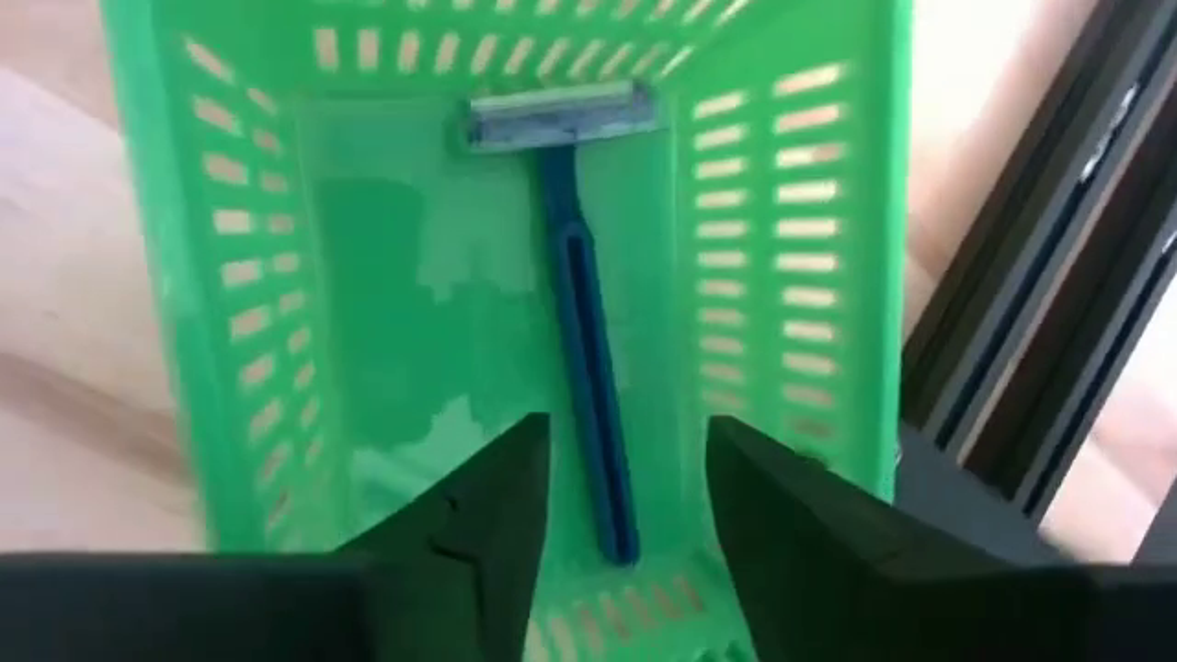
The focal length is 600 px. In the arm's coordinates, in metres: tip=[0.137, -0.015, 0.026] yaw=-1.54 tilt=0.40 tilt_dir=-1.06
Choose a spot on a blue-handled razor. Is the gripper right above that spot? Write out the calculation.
Blue-handled razor: at (574, 315)
Going straight down, the gripper lands at: (589, 394)
Error right in the image ≈ -0.004 m
Error up in the image ≈ 0.018 m
Image right, in the arm's axes = (cos(yaw), sin(yaw)) = (cos(-1.54), sin(-1.54)) = (0.031, -1.000)
Image up, in the arm's axes = (-sin(yaw), cos(yaw)) = (1.000, 0.031)
Move = error right × image right + error up × image up = -0.004 × (0.031, -1.000) + 0.018 × (1.000, 0.031) = (0.018, 0.005) m
Goal = tip + move = (0.137, -0.015) + (0.018, 0.005) = (0.155, -0.010) m
Length of the move = √(0.018² + 0.005²) = 0.019 m
Lined up (within 0.02 m)? 0.019 < 0.02, so yes
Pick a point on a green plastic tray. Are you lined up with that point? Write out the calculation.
Green plastic tray: at (497, 276)
Going straight down, the gripper lands at: (589, 394)
Error right in the image ≈ -0.019 m
Error up in the image ≈ 0.026 m
Image right, in the arm's axes = (cos(yaw), sin(yaw)) = (cos(-1.54), sin(-1.54)) = (0.031, -1.000)
Image up, in the arm's axes = (-sin(yaw), cos(yaw)) = (1.000, 0.031)
Move = error right × image right + error up × image up = -0.019 × (0.031, -1.000) + 0.026 × (1.000, 0.031) = (0.025, 0.020) m
Goal = tip + move = (0.137, -0.015) + (0.025, 0.020) = (0.162, 0.005) m
Length of the move = √(0.025² + 0.020²) = 0.032 m
Lined up (within 0.02 m)? 0.032 ≥ 0.02, so no
